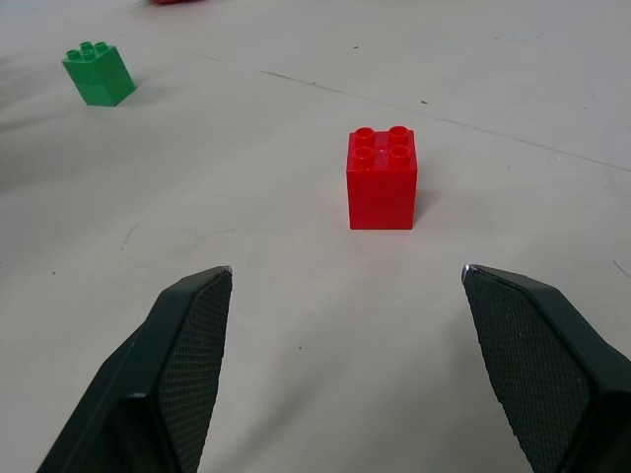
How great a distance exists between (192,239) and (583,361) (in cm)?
17.2

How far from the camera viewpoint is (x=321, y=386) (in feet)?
0.43

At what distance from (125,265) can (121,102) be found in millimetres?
204

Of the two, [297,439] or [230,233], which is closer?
[297,439]

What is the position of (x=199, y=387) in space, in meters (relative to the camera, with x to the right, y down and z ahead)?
(-0.021, 0.029, 0.074)

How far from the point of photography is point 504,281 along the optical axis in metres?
0.08

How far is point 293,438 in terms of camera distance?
0.12 metres

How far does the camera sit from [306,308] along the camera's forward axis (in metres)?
0.16

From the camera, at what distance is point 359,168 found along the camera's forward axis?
0.541 ft

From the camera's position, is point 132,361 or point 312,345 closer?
point 132,361

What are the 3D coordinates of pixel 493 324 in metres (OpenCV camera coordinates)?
(0.041, 0.020, 0.087)

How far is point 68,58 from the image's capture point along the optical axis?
0.992 feet

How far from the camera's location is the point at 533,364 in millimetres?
71

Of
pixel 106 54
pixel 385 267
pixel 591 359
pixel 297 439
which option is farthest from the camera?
pixel 106 54

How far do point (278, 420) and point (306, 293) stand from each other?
0.05m

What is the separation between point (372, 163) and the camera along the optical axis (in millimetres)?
166

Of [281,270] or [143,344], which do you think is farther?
[281,270]

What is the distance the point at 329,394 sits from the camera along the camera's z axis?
12.8cm

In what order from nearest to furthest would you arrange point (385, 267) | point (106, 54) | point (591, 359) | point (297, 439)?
point (591, 359) < point (297, 439) < point (385, 267) < point (106, 54)

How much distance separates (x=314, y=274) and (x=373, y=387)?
0.06 metres

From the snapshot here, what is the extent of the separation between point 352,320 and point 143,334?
0.10m

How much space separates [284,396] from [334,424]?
0.02 meters

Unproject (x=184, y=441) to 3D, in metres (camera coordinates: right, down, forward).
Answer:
(-0.022, 0.035, 0.066)
